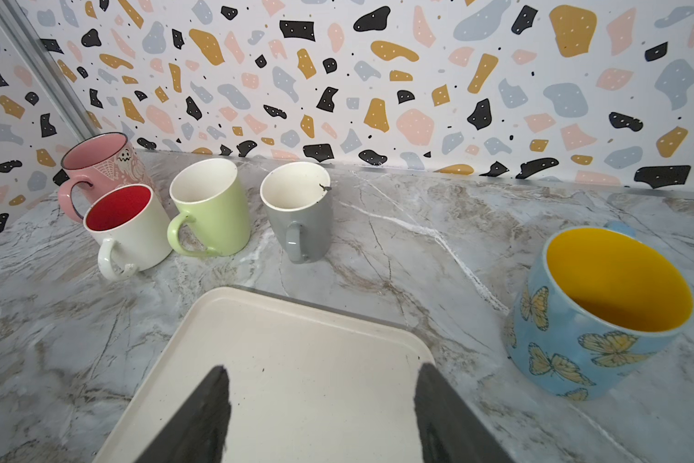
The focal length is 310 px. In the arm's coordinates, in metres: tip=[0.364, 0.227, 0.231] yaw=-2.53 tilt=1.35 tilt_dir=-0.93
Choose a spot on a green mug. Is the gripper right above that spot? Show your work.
Green mug: at (211, 209)
Spot straight below the gripper: below the image
Error right in the image ~ -0.147 m
Error up in the image ~ 0.230 m
Image right, in the arm's axes = (cos(yaw), sin(yaw)) = (cos(-2.53), sin(-2.53)) = (-0.819, -0.574)
Image up, in the arm's axes = (-sin(yaw), cos(yaw)) = (0.574, -0.819)
Move = error right * image right + error up * image up = -0.147 * (-0.819, -0.574) + 0.230 * (0.574, -0.819) = (0.252, -0.104) m
New position = tip + move = (0.364, 0.227) + (0.252, -0.104) = (0.616, 0.123) m
Length of the move = sqrt(0.252**2 + (-0.104)**2) = 0.273 m
Lined up (within 0.02 m)? 0.273 >= 0.02, so no
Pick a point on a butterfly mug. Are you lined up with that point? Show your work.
Butterfly mug: at (603, 306)
Spot straight below the gripper: below the image
Error right in the image ~ 0.219 m
Error up in the image ~ 0.113 m
Image right, in the arm's axes = (cos(yaw), sin(yaw)) = (cos(-2.53), sin(-2.53)) = (-0.819, -0.574)
Image up, in the arm's axes = (-sin(yaw), cos(yaw)) = (0.574, -0.819)
Move = error right * image right + error up * image up = 0.219 * (-0.819, -0.574) + 0.113 * (0.574, -0.819) = (-0.114, -0.218) m
New position = tip + move = (0.364, 0.227) + (-0.114, -0.218) = (0.250, 0.009) m
Length of the move = sqrt((-0.114)**2 + (-0.218)**2) = 0.246 m
Lined up (within 0.02 m)? 0.246 >= 0.02, so no
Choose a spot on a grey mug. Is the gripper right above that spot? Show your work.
Grey mug: at (294, 190)
Spot straight below the gripper: below the image
Error right in the image ~ -0.056 m
Error up in the image ~ 0.267 m
Image right, in the arm's axes = (cos(yaw), sin(yaw)) = (cos(-2.53), sin(-2.53)) = (-0.819, -0.574)
Image up, in the arm's axes = (-sin(yaw), cos(yaw)) = (0.574, -0.819)
Move = error right * image right + error up * image up = -0.056 * (-0.819, -0.574) + 0.267 * (0.574, -0.819) = (0.199, -0.187) m
New position = tip + move = (0.364, 0.227) + (0.199, -0.187) = (0.563, 0.040) m
Length of the move = sqrt(0.199**2 + (-0.187)**2) = 0.273 m
Lined up (within 0.02 m)? 0.273 >= 0.02, so no
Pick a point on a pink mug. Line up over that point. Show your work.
Pink mug: at (104, 165)
Spot straight below the gripper: below the image
Error right in the image ~ -0.307 m
Error up in the image ~ 0.303 m
Image right, in the arm's axes = (cos(yaw), sin(yaw)) = (cos(-2.53), sin(-2.53)) = (-0.819, -0.574)
Image up, in the arm's axes = (-sin(yaw), cos(yaw)) = (0.574, -0.819)
Move = error right * image right + error up * image up = -0.307 * (-0.819, -0.574) + 0.303 * (0.574, -0.819) = (0.425, -0.072) m
New position = tip + move = (0.364, 0.227) + (0.425, -0.072) = (0.789, 0.155) m
Length of the move = sqrt(0.425**2 + (-0.072)**2) = 0.431 m
Lined up to begin with (within 0.02 m)? 0.431 >= 0.02, so no
